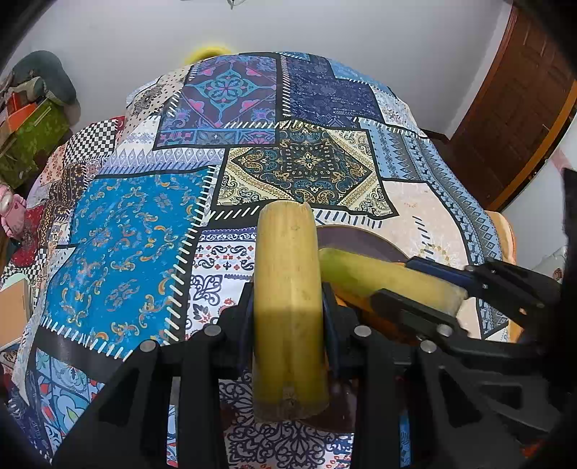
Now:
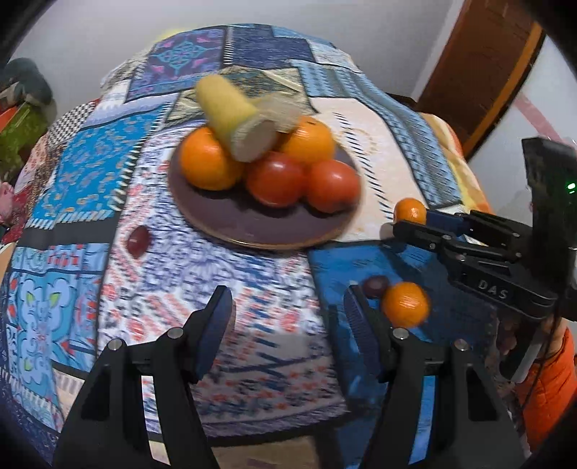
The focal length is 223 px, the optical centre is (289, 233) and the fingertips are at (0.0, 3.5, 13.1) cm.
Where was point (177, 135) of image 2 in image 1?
[237, 256]
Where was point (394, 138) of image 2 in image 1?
[468, 258]
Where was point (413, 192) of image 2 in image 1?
[475, 324]
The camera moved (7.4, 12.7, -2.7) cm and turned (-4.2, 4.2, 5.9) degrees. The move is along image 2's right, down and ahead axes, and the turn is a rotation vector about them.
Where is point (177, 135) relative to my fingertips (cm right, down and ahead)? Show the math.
In image 1: (237, 256)
Lens distortion: too large to triangulate
Depth ≈ 22.0 cm
Right of the camera ≈ -13.2 cm
Down from the camera ≈ -11.5 cm
From the fingertips = (right, down, depth) − fingertips = (-13.2, -11.5, 22.0) − (0.0, 3.5, 13.1) = (-13.2, -15.0, 8.9) cm
Would closing now pinch that exact spot? no
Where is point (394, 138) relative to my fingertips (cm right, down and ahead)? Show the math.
In image 1: (468, 258)
Lens distortion: too large to triangulate
Depth ≈ 27.1 cm
Right of the camera ≈ 15.0 cm
Down from the camera ≈ -13.5 cm
From the fingertips = (right, down, depth) − fingertips = (15.0, -13.5, 27.1) − (0.0, 3.5, 13.1) = (15.0, -17.0, 14.0) cm
Would closing now pinch that exact spot? no
